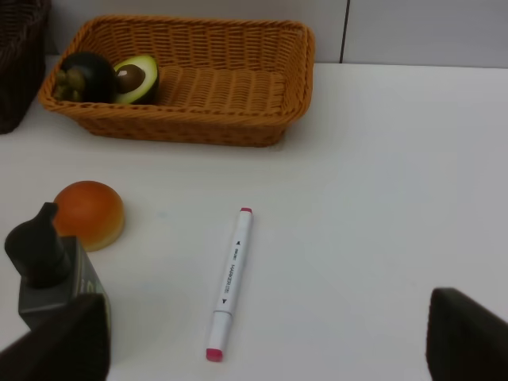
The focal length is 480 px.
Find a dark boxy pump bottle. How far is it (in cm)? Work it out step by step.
Location: (53, 266)
Opposite edges: (20, 293), (89, 260)
Size in the image = sqrt((89 - 20)^2 + (293 - 260)^2) = 76 px
Real size: about 5.3 cm
Depth = focal length * real size / size in the image = 480 * 5.3 / 76 = 33.5 cm
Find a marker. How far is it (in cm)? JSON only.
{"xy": [226, 303], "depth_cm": 40.5}
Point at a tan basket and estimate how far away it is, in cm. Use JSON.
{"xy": [235, 85], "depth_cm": 63.5}
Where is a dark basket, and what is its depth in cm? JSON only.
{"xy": [24, 17], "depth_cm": 62.6}
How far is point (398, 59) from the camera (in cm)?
65.5
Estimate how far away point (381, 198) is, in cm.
49.9
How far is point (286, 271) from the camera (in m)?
0.443
